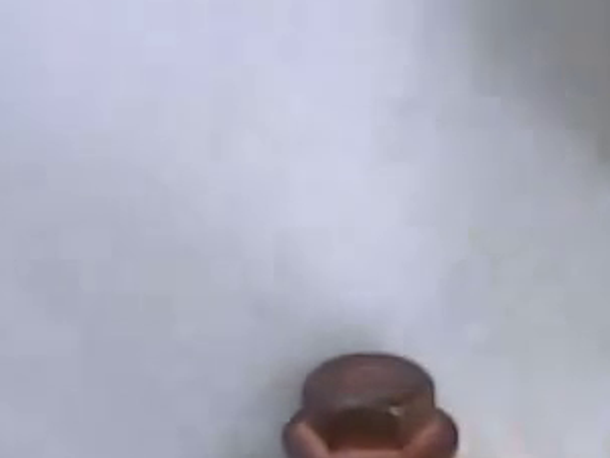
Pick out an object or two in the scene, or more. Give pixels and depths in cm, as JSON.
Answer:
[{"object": "copper bolt", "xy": [369, 424], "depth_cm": 11.2}]

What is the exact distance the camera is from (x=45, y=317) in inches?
5.03

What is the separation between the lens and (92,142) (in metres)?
0.125

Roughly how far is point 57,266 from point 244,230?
25 millimetres

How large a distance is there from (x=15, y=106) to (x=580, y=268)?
7.7 cm

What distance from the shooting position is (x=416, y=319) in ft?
0.409

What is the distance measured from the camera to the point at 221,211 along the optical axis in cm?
12.4

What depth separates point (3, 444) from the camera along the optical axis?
0.131m

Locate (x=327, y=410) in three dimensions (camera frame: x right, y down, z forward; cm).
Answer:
(0.3, 2.3, 11.3)

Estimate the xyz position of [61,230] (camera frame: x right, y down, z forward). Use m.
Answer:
(-0.032, 0.000, 0.126)

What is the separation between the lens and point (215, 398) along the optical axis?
0.128 m

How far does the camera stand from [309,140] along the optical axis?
0.123m

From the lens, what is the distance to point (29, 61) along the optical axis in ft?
0.409

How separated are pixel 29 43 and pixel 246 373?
0.051 meters

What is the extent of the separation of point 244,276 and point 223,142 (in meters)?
0.018
